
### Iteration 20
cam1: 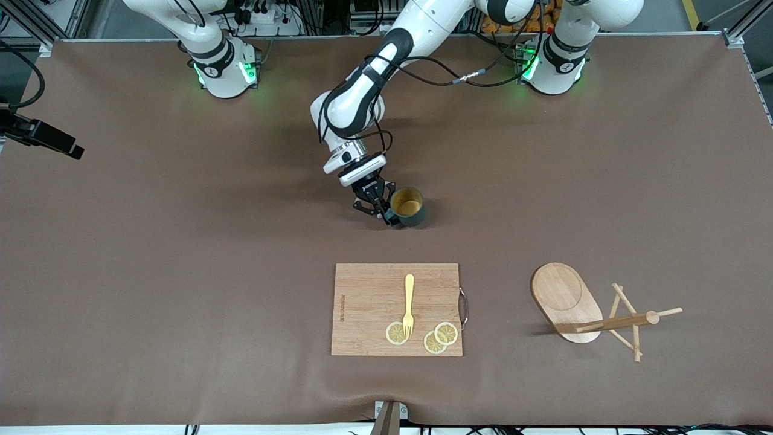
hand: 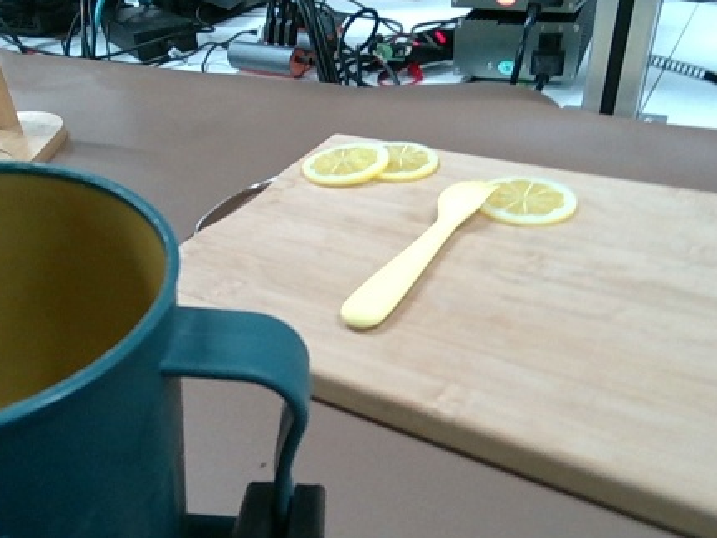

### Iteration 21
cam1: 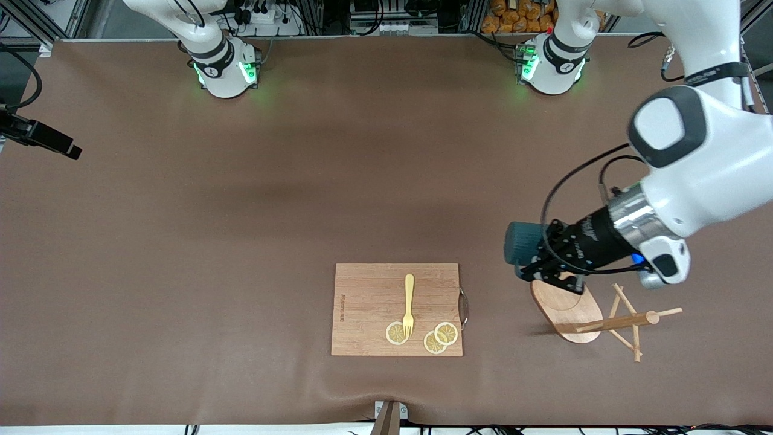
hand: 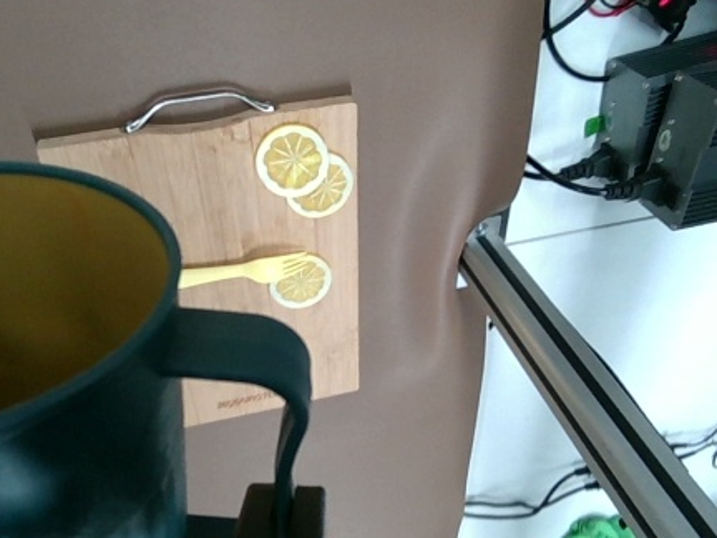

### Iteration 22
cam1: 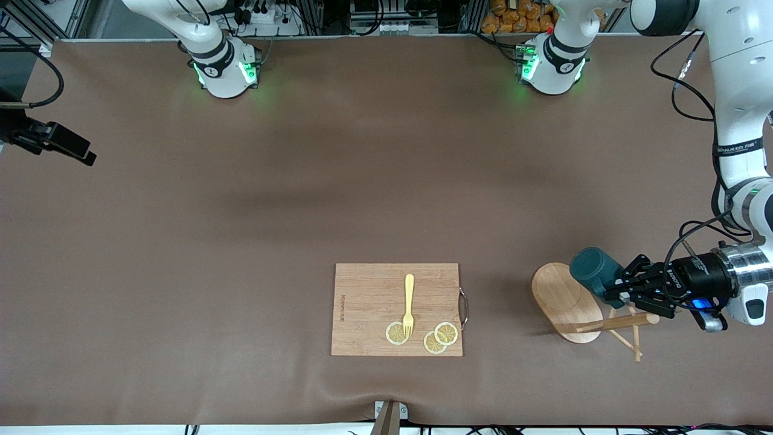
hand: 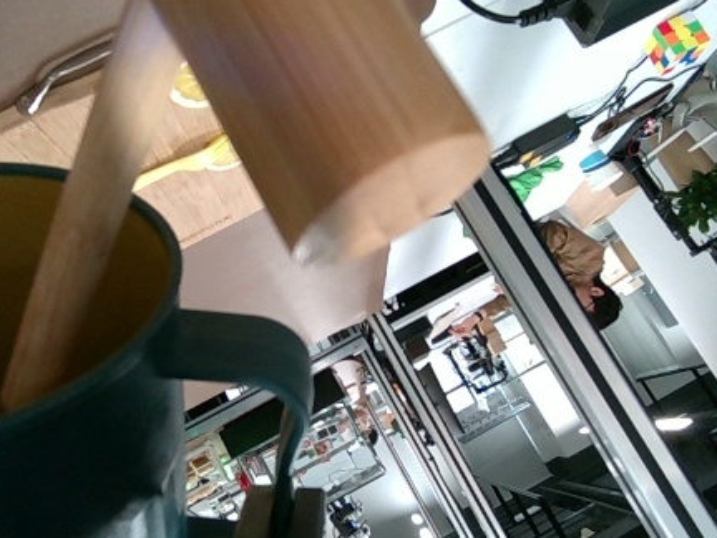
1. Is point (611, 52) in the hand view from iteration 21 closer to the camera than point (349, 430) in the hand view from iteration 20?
no
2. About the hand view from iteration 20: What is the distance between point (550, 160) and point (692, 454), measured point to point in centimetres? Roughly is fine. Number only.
26
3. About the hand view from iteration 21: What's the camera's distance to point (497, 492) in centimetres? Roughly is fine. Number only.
96
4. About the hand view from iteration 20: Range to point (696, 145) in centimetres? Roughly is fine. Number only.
45
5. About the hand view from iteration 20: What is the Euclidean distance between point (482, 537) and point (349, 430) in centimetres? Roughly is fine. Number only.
7
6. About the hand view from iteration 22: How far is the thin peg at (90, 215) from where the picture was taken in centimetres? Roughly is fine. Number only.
10
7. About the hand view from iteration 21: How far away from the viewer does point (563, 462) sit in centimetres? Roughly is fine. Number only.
97
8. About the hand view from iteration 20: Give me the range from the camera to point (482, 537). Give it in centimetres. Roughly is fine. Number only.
22
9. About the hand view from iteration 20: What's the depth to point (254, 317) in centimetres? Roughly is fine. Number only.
12
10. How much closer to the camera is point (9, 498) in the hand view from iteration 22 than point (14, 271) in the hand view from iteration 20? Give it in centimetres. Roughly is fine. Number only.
5
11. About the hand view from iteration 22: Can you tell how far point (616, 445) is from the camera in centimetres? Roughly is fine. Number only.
52
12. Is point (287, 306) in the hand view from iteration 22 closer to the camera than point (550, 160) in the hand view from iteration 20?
no
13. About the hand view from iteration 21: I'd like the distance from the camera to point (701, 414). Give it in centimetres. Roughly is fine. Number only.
100
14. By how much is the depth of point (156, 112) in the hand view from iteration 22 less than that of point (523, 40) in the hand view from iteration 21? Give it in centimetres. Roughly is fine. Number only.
43
